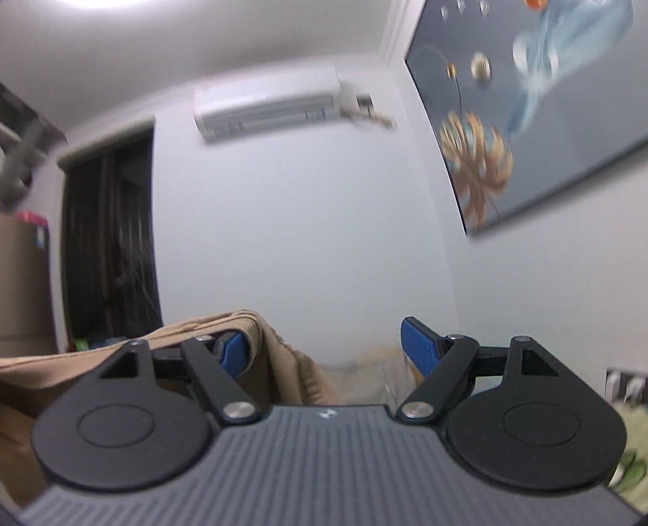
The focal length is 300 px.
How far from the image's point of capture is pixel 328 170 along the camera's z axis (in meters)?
1.634

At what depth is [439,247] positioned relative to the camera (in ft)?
5.184

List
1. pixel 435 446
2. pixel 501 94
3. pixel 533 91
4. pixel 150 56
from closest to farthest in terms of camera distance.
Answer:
1. pixel 435 446
2. pixel 533 91
3. pixel 501 94
4. pixel 150 56

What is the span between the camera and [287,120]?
1646mm

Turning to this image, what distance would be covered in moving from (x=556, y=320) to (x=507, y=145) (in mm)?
617

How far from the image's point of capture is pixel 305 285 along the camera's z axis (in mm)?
1542

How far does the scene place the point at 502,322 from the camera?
111.3 centimetres

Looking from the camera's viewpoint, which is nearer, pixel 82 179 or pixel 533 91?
pixel 533 91

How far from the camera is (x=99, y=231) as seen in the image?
1.653 meters

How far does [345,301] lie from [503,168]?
38.33 inches

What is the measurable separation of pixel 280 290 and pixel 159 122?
1385mm

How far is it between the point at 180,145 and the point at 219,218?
579mm

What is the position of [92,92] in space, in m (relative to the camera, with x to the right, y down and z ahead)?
(-1.523, -1.086, 1.314)

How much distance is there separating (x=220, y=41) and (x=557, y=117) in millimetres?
1697

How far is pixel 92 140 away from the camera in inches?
62.57

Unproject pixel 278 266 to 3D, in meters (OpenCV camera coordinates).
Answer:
(-0.234, 0.017, 1.553)

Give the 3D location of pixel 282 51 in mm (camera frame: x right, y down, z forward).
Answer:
(-262, -1300, 1541)

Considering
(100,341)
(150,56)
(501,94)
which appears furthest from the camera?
(100,341)

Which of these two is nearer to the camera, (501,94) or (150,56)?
(501,94)

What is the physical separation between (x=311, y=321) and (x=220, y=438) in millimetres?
1490

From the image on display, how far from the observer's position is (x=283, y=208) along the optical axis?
159.6cm

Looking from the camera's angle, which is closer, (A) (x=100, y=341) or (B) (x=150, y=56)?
(B) (x=150, y=56)

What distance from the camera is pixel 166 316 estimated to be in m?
1.513
